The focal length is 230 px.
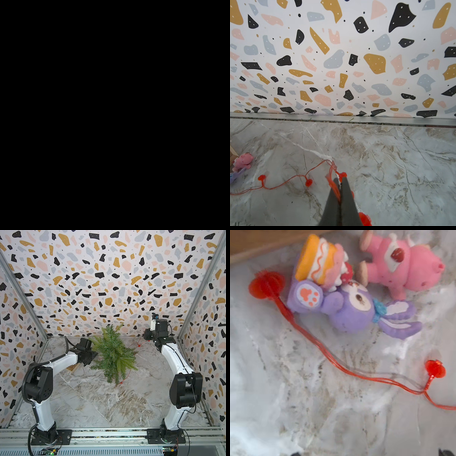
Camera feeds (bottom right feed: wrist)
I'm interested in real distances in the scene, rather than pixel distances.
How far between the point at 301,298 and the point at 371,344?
80 millimetres

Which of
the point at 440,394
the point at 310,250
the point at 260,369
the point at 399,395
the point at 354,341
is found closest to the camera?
the point at 310,250

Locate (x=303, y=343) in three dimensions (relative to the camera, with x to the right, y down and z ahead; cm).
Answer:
(-2.6, 0.0, 16.1)

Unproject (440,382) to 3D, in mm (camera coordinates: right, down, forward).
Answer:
(99, 38, 222)

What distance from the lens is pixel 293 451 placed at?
168mm

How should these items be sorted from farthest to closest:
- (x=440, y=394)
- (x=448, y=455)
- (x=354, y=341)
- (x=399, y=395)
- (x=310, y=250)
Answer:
(x=440, y=394), (x=399, y=395), (x=354, y=341), (x=310, y=250), (x=448, y=455)

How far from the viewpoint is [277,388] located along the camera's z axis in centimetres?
15.8

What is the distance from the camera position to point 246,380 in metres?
0.150

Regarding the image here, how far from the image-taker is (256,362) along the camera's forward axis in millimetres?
151

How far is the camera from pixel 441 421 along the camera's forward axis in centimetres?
22.9

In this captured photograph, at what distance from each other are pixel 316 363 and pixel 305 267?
0.067m

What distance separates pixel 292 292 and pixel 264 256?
3.8cm

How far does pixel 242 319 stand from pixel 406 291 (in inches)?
5.00

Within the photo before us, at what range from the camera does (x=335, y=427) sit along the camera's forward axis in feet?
0.588

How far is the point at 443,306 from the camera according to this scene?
213 millimetres

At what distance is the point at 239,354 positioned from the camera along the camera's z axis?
0.147 meters

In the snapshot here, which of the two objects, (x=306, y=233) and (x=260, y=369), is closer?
(x=306, y=233)

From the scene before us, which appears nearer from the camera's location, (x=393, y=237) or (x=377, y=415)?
(x=393, y=237)

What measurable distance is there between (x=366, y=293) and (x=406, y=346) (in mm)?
74

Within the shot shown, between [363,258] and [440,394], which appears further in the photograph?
[440,394]

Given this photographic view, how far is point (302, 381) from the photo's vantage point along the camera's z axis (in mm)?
164

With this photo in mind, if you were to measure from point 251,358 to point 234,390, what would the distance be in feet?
0.065

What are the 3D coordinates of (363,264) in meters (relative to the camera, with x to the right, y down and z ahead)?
(0.015, -0.051, 0.158)
